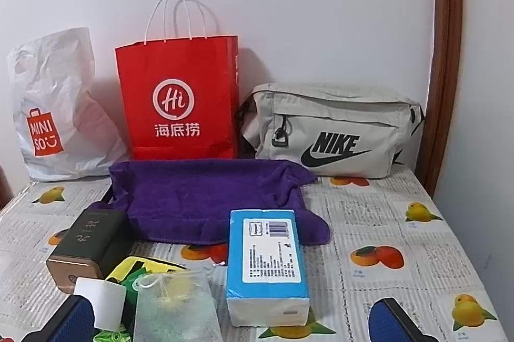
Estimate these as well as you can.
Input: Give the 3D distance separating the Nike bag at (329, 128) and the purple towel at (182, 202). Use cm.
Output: As the crow flies, the Nike bag at (329, 128) to the purple towel at (182, 202) is 31.4 centimeters.
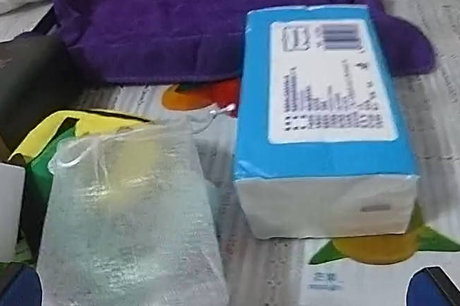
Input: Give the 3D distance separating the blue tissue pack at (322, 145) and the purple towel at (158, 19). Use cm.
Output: As the crow flies, the blue tissue pack at (322, 145) to the purple towel at (158, 19) is 28.8 centimeters.
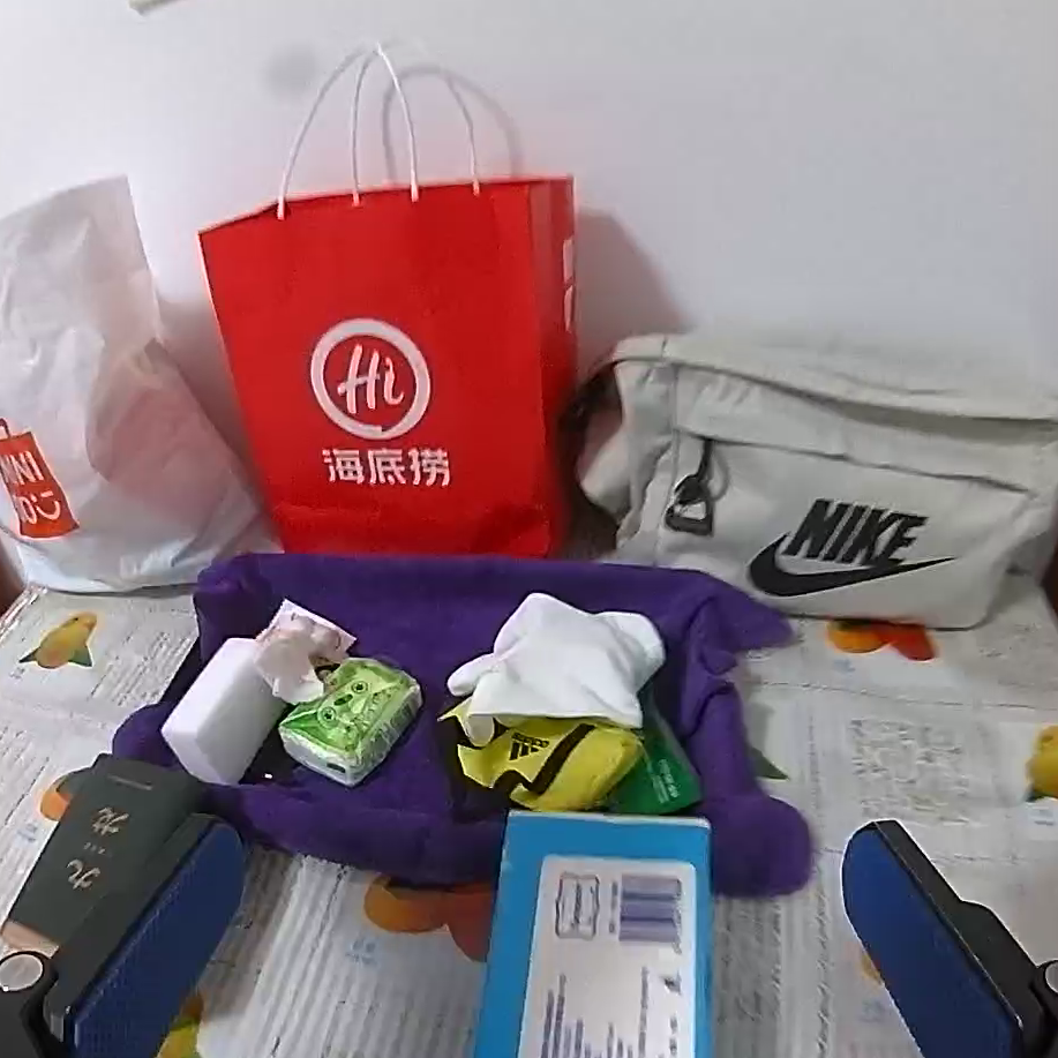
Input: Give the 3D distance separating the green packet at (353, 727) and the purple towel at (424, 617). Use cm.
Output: As the crow flies, the green packet at (353, 727) to the purple towel at (424, 617) is 12.4 centimeters.
